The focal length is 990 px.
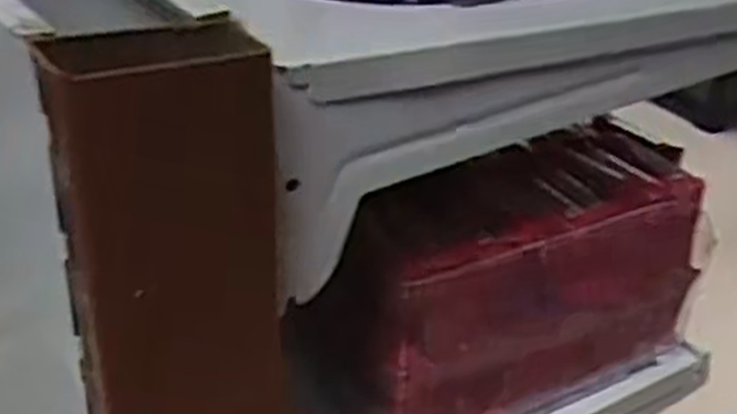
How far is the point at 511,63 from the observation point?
0.494m

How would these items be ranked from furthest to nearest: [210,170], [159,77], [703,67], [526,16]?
[703,67] > [526,16] > [210,170] > [159,77]

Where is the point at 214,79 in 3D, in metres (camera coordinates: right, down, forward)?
(-0.059, -0.050, 0.406)

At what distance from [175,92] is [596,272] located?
13.27 inches

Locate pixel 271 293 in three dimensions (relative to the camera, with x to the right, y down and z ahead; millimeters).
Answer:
(-46, 42, 488)

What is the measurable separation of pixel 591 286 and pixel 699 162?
2.030 meters

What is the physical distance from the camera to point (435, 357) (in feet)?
1.981

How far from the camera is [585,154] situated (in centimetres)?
69.1

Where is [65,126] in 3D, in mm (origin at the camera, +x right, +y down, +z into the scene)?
(-108, -29, 381)

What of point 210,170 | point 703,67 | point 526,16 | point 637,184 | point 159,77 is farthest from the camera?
point 637,184

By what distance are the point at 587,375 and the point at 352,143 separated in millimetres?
302

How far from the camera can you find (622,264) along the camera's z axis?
2.111 ft

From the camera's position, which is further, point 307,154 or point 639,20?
point 639,20

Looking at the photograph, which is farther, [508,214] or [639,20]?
[508,214]

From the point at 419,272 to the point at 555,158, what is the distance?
170 millimetres

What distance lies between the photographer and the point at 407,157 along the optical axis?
0.490m

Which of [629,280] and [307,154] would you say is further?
[629,280]

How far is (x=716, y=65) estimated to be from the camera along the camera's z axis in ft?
1.873

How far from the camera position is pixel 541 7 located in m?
0.525

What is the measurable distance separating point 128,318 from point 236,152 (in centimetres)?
8.3

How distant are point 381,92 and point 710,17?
21.2 centimetres

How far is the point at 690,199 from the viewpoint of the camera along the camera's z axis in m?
0.645

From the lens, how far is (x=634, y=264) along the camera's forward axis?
648 mm
